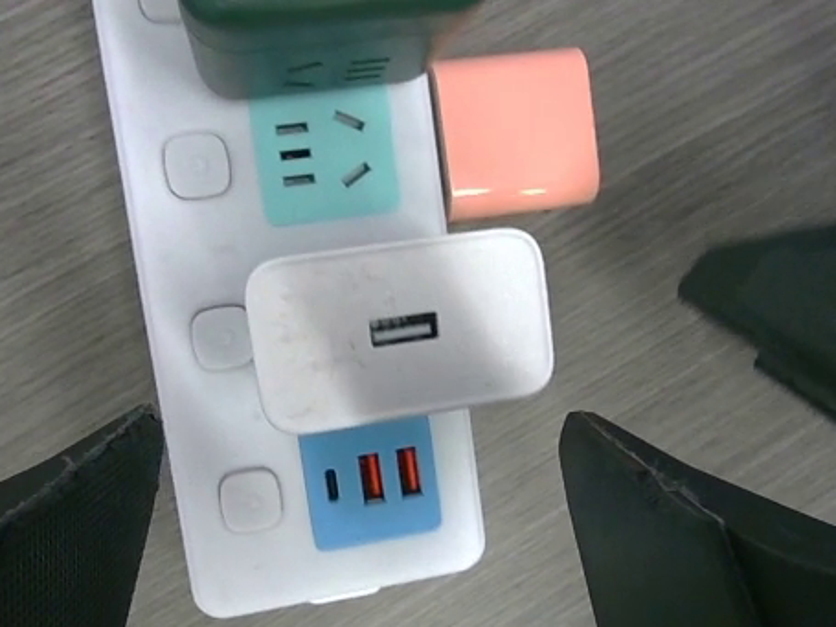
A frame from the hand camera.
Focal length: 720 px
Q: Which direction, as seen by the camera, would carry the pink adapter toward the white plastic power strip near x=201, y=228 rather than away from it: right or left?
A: Left
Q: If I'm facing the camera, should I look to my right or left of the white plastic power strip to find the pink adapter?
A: Left
